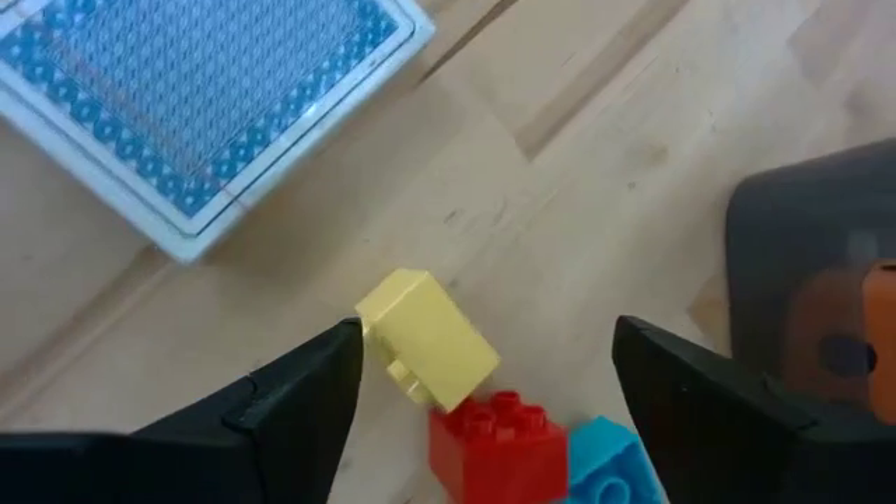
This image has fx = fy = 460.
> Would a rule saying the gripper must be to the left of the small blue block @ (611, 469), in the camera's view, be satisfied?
yes
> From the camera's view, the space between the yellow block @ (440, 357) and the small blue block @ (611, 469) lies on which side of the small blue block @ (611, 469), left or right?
left
